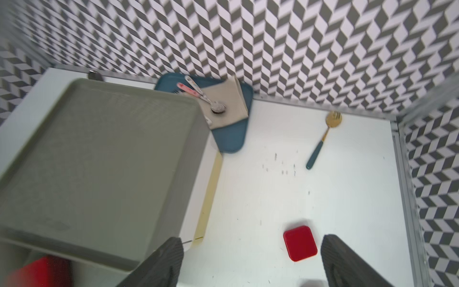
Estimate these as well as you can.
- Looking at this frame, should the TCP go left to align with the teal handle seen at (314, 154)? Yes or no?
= No
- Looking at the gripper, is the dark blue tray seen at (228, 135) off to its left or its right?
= left
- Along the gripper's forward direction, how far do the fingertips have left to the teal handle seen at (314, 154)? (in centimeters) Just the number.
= 31.4
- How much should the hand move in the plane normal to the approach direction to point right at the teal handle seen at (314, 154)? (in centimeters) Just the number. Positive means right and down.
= 19.1, 11.2
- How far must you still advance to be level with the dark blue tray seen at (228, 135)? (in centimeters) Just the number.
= 35.6
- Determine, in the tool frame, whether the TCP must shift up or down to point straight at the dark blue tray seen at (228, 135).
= down
